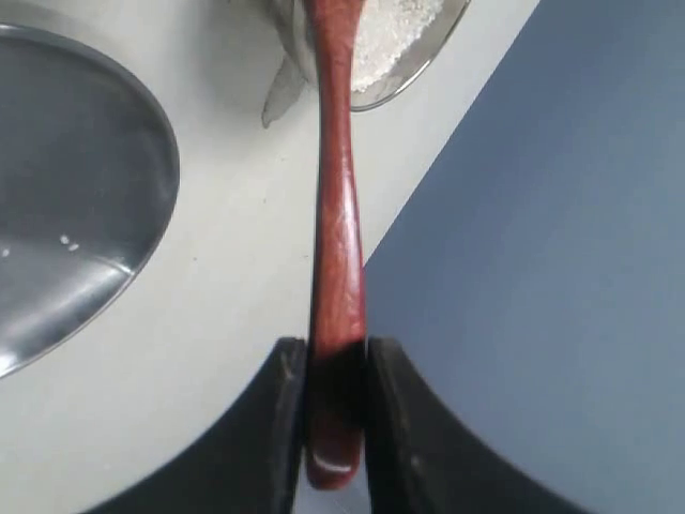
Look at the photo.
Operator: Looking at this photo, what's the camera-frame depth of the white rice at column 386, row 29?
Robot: Depth: 30.0cm.
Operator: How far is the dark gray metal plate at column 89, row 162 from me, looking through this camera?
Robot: Close to 26.0cm.
